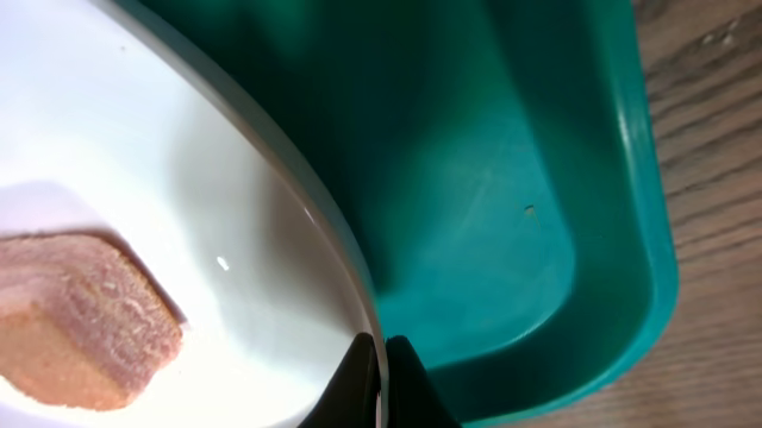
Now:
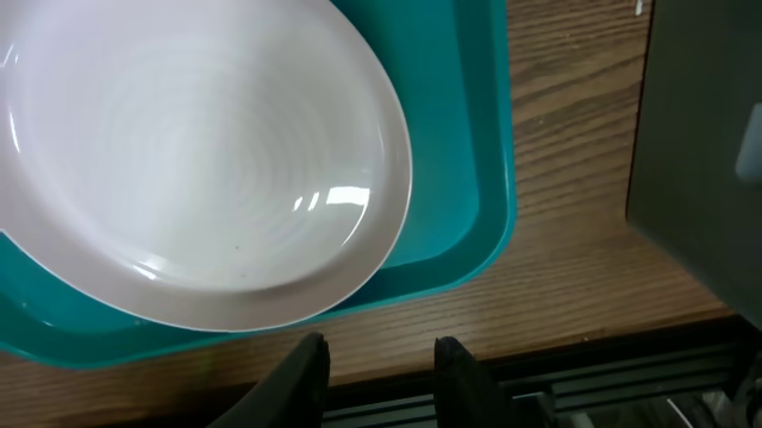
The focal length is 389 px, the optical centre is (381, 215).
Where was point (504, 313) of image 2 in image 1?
[657, 410]
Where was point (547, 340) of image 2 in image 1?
out of view
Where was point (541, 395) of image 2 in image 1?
out of view
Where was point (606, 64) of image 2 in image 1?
out of view
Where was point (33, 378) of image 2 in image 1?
out of view
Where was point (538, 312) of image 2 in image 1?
[733, 407]
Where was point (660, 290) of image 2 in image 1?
out of view
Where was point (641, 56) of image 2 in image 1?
out of view
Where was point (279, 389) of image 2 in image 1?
on the gripper
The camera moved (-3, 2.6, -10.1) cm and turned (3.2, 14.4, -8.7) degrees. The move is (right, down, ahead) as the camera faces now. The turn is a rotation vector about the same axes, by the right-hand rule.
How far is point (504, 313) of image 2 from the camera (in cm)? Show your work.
In image 1: (657, 410)
Lens distortion: small
Corrected for the turn = (657, 410) rotated by (-3.2, -14.4, 8.7) degrees = (507, 441)
Shift in y = 441 - 313 = 128 px
Pixels from centre = 441 - 215 = 226 px
Depth = (focal length * move down - pixels from centre * move ahead) / shift = (389 * 2.6 - 226 * (-10.1)) / 128 = (1011.4 - (-2282.6)) / 128 = 3294 / 128 = 25.7 cm
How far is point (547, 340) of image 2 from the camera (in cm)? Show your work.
In image 1: out of view, so can't triangulate
Estimated depth ≈ 27.2 cm
